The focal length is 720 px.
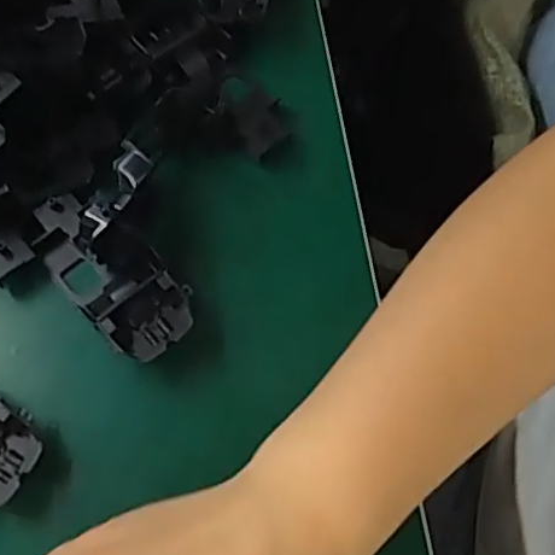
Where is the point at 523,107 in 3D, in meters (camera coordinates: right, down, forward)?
(0.217, -0.151, 0.641)

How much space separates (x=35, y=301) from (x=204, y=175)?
0.335ft

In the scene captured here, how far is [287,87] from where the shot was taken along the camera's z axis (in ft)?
1.204

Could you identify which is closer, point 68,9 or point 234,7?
point 68,9

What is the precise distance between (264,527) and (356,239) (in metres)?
0.152

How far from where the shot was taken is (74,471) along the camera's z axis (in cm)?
31.0

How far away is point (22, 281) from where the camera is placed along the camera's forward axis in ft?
1.115

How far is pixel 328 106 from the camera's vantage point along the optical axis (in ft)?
1.193

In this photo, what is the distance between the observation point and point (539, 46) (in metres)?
0.706

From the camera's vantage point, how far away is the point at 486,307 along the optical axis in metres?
0.267

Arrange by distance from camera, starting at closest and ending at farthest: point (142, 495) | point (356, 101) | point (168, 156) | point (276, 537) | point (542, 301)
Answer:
point (276, 537) < point (542, 301) < point (142, 495) < point (168, 156) < point (356, 101)

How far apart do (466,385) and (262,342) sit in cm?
10.1

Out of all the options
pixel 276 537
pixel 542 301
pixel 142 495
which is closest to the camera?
pixel 276 537

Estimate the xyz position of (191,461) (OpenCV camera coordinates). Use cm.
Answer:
(-3.8, 8.1, 31.9)

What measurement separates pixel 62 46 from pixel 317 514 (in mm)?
225

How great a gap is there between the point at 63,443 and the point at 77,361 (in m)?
0.037

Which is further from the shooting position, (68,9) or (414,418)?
(68,9)

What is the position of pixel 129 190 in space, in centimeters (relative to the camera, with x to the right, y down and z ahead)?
(-6.5, -3.8, 31.1)

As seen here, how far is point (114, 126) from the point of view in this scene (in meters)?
0.346

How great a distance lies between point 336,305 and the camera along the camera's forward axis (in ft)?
1.090

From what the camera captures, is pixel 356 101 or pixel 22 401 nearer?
pixel 22 401

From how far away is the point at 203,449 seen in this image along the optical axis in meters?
0.321
